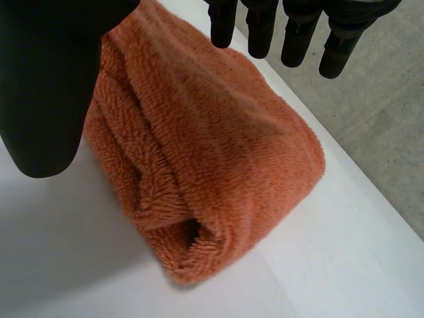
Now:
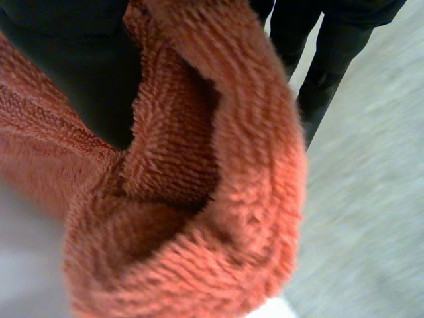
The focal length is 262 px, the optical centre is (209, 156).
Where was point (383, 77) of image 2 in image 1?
out of view
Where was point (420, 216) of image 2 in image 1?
out of view
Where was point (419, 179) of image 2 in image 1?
out of view
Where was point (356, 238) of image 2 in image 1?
out of view
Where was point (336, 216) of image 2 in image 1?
out of view
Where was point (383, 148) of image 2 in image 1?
out of view
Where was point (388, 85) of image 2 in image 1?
out of view
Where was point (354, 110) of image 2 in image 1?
out of view
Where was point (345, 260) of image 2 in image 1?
out of view
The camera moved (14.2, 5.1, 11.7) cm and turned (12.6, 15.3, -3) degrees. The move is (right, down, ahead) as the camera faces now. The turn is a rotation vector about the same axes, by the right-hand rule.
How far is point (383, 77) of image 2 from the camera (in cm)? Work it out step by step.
Same point in image 1: out of view, so can't triangulate
Depth by eye ≈ 48.0 cm
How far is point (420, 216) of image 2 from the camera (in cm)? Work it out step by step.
Same point in image 1: out of view, so can't triangulate
Depth by eye ≈ 42.0 cm
